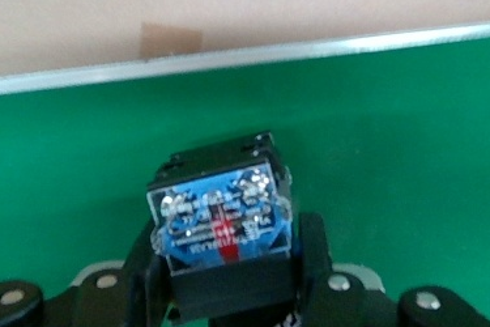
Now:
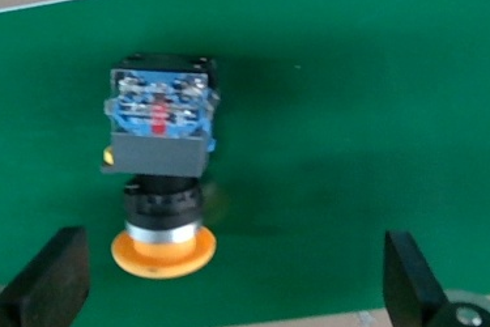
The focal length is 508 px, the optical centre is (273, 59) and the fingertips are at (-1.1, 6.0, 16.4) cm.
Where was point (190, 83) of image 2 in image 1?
[250, 180]
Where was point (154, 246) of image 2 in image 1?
out of view
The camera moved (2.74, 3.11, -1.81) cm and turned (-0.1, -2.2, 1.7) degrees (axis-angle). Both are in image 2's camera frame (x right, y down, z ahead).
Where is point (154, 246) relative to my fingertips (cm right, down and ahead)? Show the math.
Same point in image 1: out of view, so can't triangulate
Estimated depth ≈ 17.7 cm
Right of the camera = (x − centre x) × depth ÷ focal length = (154 − 273) × 17.7 ÷ 508 = -4.1 cm
Down from the camera = (y − centre y) × depth ÷ focal length = (246 − 59) × 17.7 ÷ 508 = 6.5 cm
From the fingertips = (right, down, depth) − fingertips = (-4.1, 6.5, 17.7) − (-1.1, 6.0, 16.4) = (-3.0, 0.5, 1.3) cm
Between the fingers? maybe
